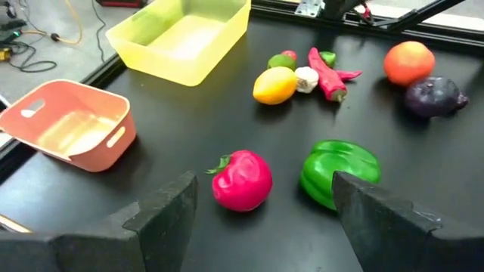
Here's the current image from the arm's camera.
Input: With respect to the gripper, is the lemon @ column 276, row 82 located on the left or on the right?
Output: right
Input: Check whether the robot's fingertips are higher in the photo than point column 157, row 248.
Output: yes
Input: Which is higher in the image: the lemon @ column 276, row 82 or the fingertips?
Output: the lemon @ column 276, row 82
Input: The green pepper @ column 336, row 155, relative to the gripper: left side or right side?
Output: right
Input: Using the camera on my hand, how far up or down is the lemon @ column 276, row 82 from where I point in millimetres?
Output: up: 7
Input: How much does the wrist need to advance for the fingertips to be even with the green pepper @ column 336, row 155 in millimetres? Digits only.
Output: 151
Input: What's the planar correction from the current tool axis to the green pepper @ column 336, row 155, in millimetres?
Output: right: 91, then down: 54
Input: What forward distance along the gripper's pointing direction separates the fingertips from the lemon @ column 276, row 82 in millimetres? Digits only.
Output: 288
